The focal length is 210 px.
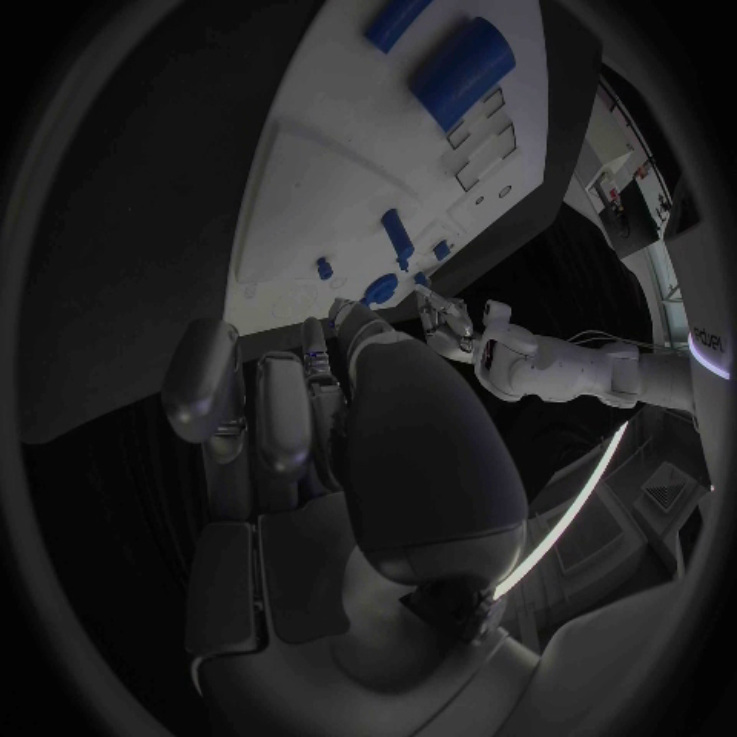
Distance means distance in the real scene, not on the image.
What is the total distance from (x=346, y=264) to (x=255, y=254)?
0.105 m

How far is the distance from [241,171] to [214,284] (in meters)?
0.088

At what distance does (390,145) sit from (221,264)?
147 millimetres

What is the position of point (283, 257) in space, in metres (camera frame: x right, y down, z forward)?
(-0.061, -0.068, 0.144)

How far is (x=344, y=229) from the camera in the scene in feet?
0.510

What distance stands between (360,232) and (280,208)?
0.082m

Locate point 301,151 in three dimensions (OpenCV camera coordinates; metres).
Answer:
(-0.032, -0.090, 0.082)

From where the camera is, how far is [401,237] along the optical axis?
0.159 m

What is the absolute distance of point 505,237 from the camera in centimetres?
39.9

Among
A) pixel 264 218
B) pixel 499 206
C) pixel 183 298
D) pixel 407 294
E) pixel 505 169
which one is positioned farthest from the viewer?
pixel 407 294

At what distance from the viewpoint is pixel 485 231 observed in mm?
320

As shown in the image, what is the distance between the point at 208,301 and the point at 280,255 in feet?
0.273

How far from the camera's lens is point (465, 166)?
132 millimetres

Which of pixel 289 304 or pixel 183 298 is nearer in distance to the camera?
pixel 183 298

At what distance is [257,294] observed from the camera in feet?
0.598

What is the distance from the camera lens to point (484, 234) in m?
0.331

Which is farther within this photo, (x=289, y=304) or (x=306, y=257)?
(x=289, y=304)

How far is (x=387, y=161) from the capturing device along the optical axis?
0.126m

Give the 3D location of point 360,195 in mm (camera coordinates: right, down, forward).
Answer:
(-2, -100, 130)

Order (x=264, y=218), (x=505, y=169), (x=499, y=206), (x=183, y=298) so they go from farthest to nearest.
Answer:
(x=499, y=206)
(x=505, y=169)
(x=183, y=298)
(x=264, y=218)

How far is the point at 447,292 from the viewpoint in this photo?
23.75 inches

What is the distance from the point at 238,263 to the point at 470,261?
0.502m

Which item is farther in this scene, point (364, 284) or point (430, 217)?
point (364, 284)
